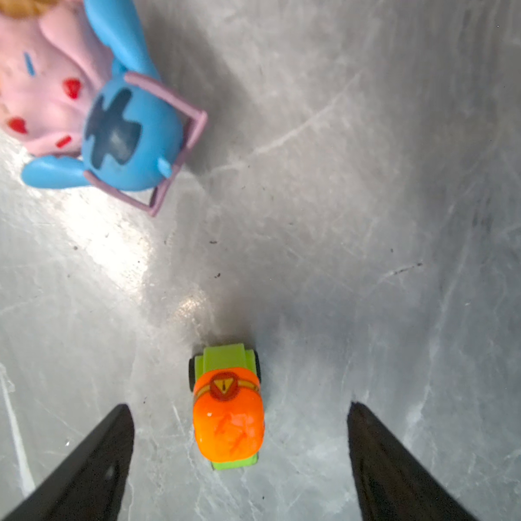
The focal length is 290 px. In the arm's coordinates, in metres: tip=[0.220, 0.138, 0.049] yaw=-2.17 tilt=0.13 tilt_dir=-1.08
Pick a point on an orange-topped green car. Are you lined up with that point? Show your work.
Orange-topped green car: at (224, 371)
Where the gripper would land: (235, 403)
Offset right in the image ≈ -0.004 m
Offset up in the image ≈ 0.004 m
Image right, in the arm's axes = (cos(yaw), sin(yaw)) = (cos(-2.17), sin(-2.17)) = (-0.564, -0.826)
Image up, in the arm's axes = (-sin(yaw), cos(yaw)) = (0.826, -0.564)
Move = offset right × image right + offset up × image up = -0.004 × (-0.564, -0.826) + 0.004 × (0.826, -0.564) = (0.006, 0.001) m
New position = tip + move = (0.220, 0.138) + (0.006, 0.001) = (0.226, 0.139) m
Length of the move = √(0.006² + 0.001²) = 0.006 m
Lined up (within 0.02 m)? 0.006 < 0.02, so yes
